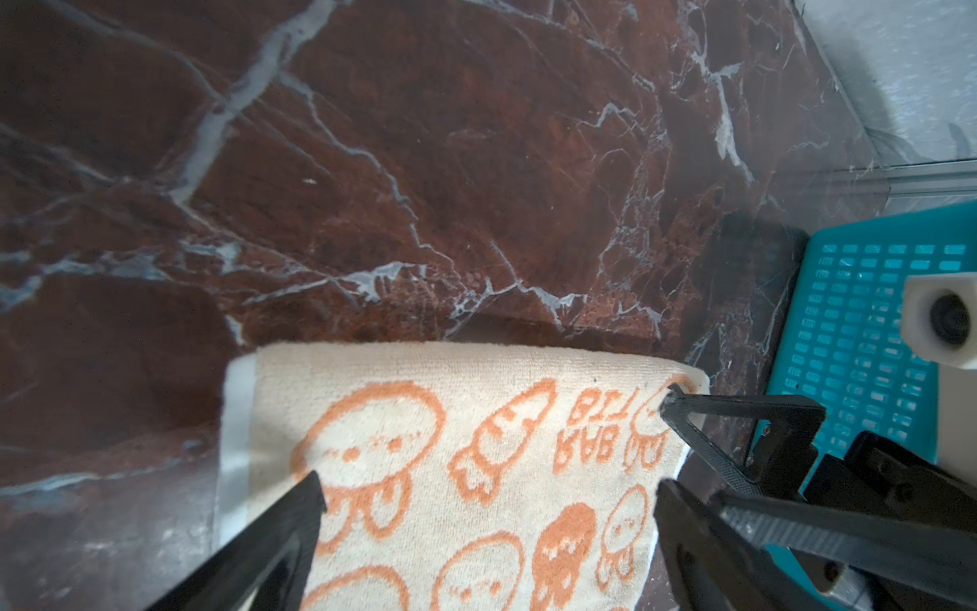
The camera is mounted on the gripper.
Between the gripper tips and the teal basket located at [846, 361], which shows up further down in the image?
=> The gripper tips are further down in the image.
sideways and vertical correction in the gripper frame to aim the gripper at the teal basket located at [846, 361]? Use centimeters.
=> Move 29.5 cm right and 7.6 cm down.
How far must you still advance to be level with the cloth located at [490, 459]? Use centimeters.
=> About 4.5 cm along the axis.
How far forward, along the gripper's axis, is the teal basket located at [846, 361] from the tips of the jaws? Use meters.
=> 0.164 m along the approach axis.
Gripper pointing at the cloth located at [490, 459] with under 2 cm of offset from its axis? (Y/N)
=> N
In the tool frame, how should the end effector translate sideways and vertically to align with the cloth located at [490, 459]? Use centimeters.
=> Move the gripper 0.3 cm right and 3.7 cm down.
